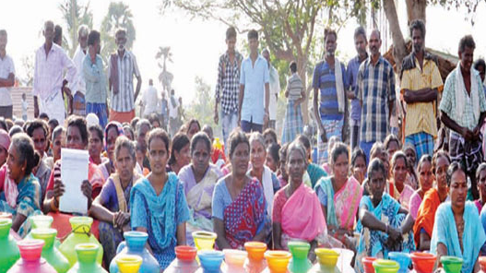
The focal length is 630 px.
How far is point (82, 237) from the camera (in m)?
4.020
